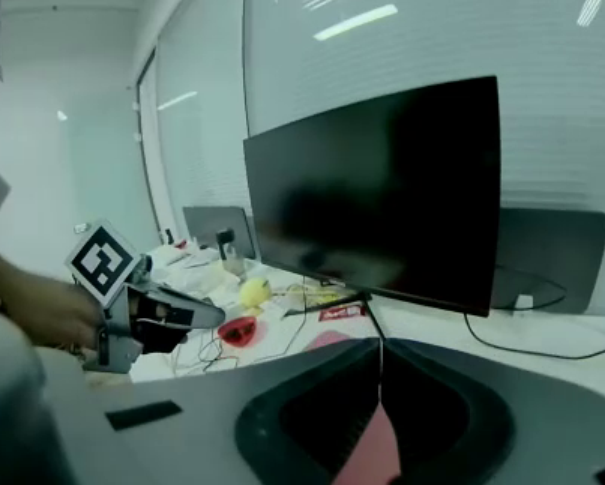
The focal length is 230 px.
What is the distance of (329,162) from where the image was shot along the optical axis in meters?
0.41

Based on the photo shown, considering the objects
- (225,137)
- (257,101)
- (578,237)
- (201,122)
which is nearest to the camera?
(578,237)

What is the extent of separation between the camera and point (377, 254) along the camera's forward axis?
0.39 m

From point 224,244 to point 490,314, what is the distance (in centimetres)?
83.1

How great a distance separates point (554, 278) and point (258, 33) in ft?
3.75

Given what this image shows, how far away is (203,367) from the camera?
0.51 meters

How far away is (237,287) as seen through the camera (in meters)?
0.81

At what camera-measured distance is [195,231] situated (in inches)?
57.91

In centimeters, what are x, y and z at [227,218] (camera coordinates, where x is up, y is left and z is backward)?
(10.8, 34.9, -108.3)

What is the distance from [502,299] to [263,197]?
0.64 m

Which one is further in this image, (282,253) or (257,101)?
(257,101)

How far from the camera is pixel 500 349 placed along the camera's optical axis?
294 mm

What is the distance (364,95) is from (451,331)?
589 millimetres

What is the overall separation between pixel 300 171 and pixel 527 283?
54.0 cm

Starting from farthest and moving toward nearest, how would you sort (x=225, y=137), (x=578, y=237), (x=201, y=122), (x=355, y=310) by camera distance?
(x=201, y=122), (x=225, y=137), (x=355, y=310), (x=578, y=237)

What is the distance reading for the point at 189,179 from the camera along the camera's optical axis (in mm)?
1392

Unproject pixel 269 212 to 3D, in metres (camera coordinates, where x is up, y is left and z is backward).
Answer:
(0.078, 0.087, -0.611)

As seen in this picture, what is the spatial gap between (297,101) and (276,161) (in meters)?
0.26

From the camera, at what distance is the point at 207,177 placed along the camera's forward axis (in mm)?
1194

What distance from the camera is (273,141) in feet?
1.71

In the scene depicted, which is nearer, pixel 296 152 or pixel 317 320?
pixel 296 152

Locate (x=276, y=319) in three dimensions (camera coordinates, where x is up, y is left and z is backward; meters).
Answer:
(-0.199, 0.072, -0.604)

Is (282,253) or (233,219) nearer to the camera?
(282,253)
